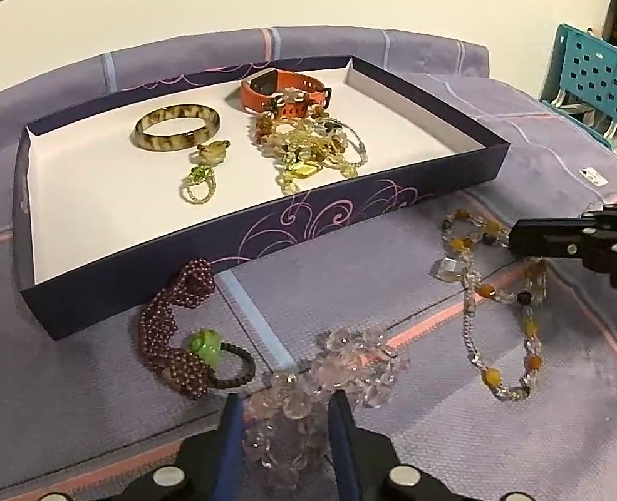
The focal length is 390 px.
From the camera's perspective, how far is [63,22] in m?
0.257

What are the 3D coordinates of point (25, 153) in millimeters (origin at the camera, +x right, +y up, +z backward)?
(-186, 74, -202)

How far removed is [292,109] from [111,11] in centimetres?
21.2

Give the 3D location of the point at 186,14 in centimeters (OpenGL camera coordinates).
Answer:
(-11.6, 24.6, -32.5)

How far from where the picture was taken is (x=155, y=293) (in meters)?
0.152

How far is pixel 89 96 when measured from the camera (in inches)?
11.71

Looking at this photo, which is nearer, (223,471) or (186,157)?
(223,471)

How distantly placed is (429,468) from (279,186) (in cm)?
16.4

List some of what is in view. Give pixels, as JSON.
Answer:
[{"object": "bangle", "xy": [177, 127]}, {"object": "clear pink crystal bracelet", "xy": [319, 385]}, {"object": "amber-and-clear bead necklace", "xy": [501, 310]}, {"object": "green bead ring", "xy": [213, 348]}, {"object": "small green ring", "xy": [199, 185]}, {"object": "orange watch", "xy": [282, 91]}]

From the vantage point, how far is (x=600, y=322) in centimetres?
17.2

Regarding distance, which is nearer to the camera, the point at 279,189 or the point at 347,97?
the point at 279,189

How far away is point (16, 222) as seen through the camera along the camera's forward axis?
13.9 cm

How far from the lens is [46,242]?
0.171m

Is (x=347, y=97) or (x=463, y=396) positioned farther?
(x=347, y=97)

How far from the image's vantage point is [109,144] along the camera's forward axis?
0.243 m

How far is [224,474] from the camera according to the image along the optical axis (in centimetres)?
7.4

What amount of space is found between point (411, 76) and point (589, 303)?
0.330 meters

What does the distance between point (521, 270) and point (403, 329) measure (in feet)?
0.301
